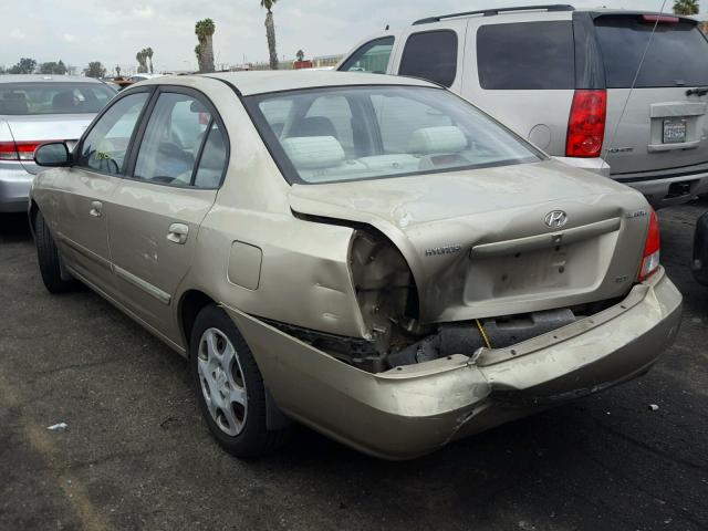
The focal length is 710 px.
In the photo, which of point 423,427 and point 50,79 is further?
point 50,79

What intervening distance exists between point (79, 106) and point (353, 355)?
21.5 feet

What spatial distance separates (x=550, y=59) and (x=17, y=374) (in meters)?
4.24

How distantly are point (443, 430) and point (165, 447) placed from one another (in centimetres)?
146

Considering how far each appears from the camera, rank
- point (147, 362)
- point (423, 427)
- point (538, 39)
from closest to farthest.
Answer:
point (423, 427) < point (147, 362) < point (538, 39)

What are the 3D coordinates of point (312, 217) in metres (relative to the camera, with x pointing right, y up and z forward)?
(-0.15, 0.17, 2.56)

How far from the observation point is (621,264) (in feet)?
9.04

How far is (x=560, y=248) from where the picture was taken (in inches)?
104

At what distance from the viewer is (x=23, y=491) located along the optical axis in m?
2.86

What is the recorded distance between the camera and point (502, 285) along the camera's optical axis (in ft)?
8.38

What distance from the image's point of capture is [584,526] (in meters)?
2.57

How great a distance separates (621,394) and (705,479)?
793 millimetres

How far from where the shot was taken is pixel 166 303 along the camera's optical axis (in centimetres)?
336

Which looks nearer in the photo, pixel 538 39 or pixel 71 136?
pixel 538 39

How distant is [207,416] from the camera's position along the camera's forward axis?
3.20 m

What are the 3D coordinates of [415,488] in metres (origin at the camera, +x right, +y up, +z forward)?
(0.24, -0.89, 2.84)

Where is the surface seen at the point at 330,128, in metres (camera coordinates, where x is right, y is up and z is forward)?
(-0.11, 0.62, 3.22)

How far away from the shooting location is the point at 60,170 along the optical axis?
4734 millimetres

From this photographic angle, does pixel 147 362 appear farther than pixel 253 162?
Yes

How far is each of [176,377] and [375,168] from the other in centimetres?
175

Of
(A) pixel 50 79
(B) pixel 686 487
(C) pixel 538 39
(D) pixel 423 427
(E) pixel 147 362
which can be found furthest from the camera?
(A) pixel 50 79

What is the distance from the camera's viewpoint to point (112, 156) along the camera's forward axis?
4.12 m

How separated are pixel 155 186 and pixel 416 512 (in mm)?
1971
